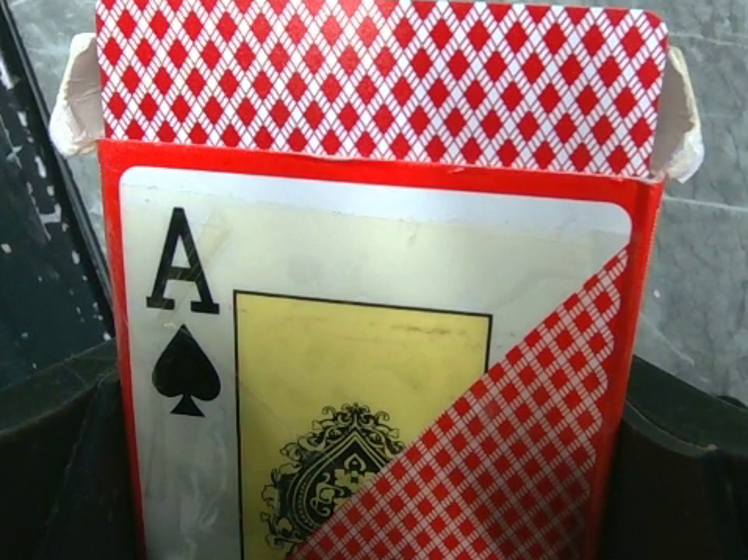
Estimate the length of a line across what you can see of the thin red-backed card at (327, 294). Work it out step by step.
Physical span: about 6.2 cm
Endpoints: (115, 290), (639, 300)
Span in the image = sqrt((639 - 115)^2 + (300 - 290)^2) = 524 px
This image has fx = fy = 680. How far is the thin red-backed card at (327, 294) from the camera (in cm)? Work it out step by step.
Depth = focal length * physical span / span in the image = 680 * 6.2 / 524 = 8.0 cm
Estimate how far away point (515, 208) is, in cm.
7.5
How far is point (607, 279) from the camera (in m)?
0.07
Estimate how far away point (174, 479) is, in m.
0.09
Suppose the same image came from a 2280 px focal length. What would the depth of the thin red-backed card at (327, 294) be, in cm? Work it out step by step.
Depth = focal length * physical span / span in the image = 2280 * 6.2 / 524 = 27.0 cm
